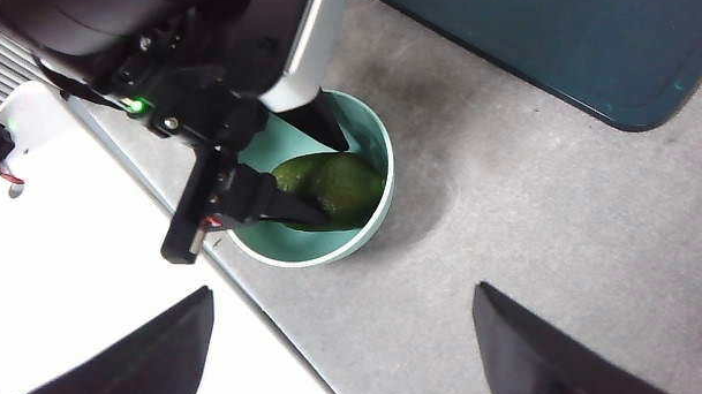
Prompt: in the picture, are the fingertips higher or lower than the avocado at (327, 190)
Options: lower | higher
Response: lower

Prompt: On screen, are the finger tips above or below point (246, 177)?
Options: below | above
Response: below

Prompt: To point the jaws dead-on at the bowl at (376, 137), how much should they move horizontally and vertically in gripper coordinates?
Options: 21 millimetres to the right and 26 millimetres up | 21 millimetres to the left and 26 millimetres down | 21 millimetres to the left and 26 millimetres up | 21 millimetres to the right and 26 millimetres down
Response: 21 millimetres to the right and 26 millimetres down

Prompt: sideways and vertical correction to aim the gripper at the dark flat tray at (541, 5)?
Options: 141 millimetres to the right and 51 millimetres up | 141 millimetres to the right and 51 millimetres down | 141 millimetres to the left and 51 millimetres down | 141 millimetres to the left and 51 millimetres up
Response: 141 millimetres to the right and 51 millimetres up

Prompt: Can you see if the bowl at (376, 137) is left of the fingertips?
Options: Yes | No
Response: No

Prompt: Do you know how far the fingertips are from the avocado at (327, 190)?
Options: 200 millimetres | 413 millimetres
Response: 200 millimetres

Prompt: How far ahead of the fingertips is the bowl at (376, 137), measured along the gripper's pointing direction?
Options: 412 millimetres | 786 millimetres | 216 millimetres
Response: 216 millimetres

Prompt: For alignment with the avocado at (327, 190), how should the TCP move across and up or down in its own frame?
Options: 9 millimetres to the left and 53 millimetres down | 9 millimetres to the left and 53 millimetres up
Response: 9 millimetres to the left and 53 millimetres down

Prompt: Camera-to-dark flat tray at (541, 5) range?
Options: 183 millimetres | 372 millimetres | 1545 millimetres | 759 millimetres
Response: 372 millimetres

